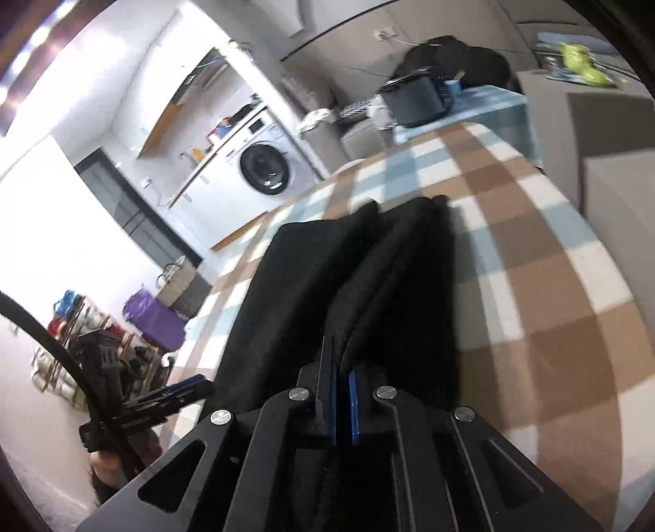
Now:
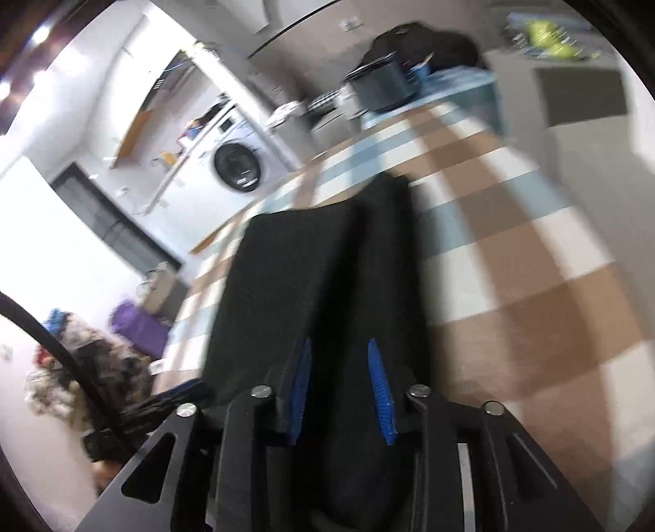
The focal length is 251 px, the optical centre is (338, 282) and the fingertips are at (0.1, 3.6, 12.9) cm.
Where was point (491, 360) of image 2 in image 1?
[514, 386]
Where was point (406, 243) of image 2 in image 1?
[439, 265]
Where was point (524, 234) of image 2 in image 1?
[553, 265]
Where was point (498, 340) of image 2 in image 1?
[522, 367]
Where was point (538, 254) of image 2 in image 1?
[566, 286]
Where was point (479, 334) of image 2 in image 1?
[505, 361]
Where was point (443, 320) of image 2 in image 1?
[472, 344]
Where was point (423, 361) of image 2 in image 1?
[450, 384]
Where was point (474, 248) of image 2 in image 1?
[505, 276]
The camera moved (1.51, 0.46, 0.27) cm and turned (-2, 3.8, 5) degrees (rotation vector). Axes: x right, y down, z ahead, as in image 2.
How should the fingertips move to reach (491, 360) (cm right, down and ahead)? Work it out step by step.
In image 1: (514, 386)
Lens distortion: too large to triangulate
Depth ≈ 12.6 cm
Right of the camera ≈ 9.3 cm
Down from the camera ≈ 4.7 cm
From the fingertips = (right, down, depth) − fingertips = (9.3, 4.7, 12.6) − (0.1, 3.6, 12.9) = (9.2, 1.1, -0.3) cm
Between the fingers? no
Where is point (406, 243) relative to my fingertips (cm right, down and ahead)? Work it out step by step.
In image 1: (439, 265)
Lens distortion: too large to triangulate
Depth ≈ 20.5 cm
Right of the camera ≈ 5.7 cm
Down from the camera ≈ -3.3 cm
From the fingertips = (right, down, depth) − fingertips = (5.7, -3.3, 20.5) − (0.1, 3.6, 12.9) = (5.6, -6.9, 7.6) cm
Between the fingers? no
